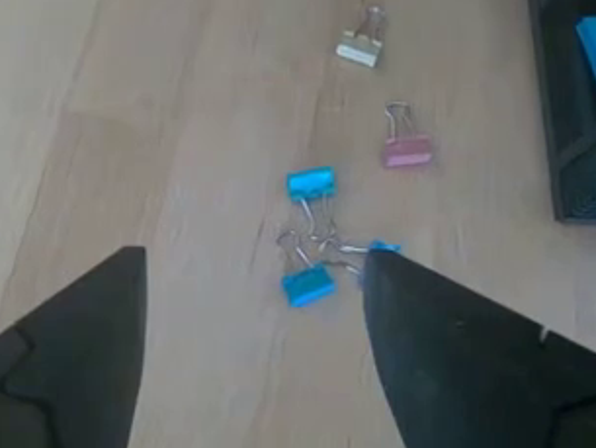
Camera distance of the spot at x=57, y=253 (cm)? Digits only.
21.8
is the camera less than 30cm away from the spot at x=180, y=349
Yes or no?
Yes
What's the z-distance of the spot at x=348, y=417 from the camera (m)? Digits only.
0.209
